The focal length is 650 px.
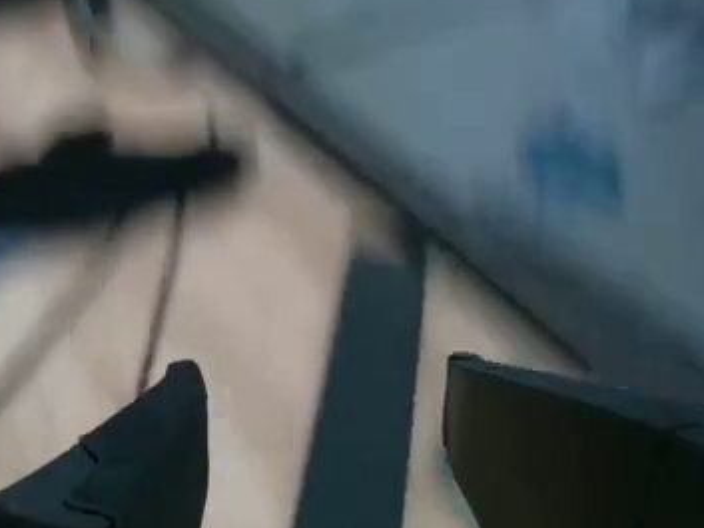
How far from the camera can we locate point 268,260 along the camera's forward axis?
15.83 inches

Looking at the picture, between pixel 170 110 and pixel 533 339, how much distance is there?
0.306 meters

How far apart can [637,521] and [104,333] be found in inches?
12.68

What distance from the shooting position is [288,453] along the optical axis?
321 mm

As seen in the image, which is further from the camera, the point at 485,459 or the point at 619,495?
the point at 485,459

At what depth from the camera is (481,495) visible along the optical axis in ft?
0.319

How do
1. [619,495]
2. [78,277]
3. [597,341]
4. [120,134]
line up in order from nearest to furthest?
1. [619,495]
2. [78,277]
3. [597,341]
4. [120,134]

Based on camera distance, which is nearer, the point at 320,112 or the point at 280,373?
the point at 280,373

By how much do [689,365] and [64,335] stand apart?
37.1 centimetres

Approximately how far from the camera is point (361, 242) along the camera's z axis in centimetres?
42.7

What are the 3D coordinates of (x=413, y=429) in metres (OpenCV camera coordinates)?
(0.031, 0.086, 0.341)

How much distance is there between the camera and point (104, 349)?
338 mm

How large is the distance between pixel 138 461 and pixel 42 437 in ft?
0.901

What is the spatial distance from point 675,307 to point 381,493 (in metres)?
0.262

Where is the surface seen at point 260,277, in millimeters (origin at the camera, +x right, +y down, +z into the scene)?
(-57, 9, 392)

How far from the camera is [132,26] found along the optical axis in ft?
1.777

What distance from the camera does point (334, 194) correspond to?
453 mm

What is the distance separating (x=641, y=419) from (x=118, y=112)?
470mm

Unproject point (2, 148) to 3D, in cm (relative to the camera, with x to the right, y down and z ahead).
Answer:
(-24.3, -8.1, 42.2)

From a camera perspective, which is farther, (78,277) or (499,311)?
(499,311)

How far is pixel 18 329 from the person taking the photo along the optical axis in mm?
335

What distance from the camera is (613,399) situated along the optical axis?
7.7 cm

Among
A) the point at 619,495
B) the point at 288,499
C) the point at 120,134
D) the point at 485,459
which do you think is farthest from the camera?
the point at 120,134
